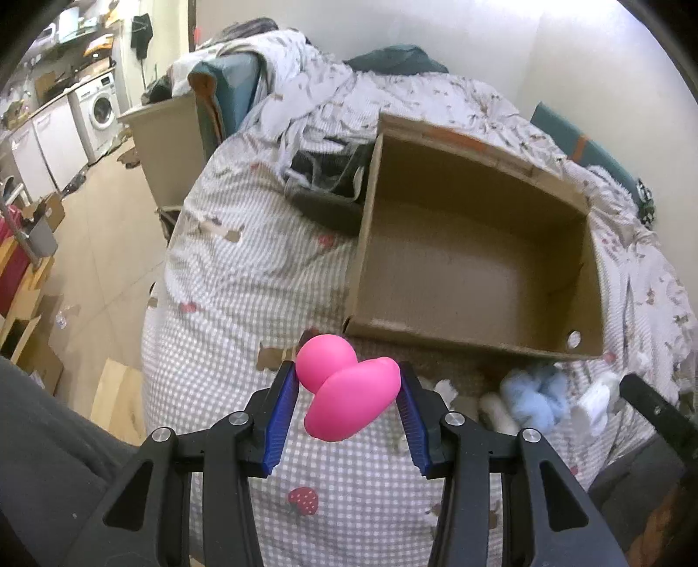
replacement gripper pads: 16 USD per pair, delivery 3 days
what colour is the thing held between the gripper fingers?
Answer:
It's bright pink.
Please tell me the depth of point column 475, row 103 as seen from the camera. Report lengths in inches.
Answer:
37.6 inches
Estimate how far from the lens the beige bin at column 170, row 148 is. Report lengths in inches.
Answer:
23.7 inches
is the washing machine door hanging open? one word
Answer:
No
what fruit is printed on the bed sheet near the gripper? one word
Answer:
Strawberry
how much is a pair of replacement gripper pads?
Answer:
16 USD
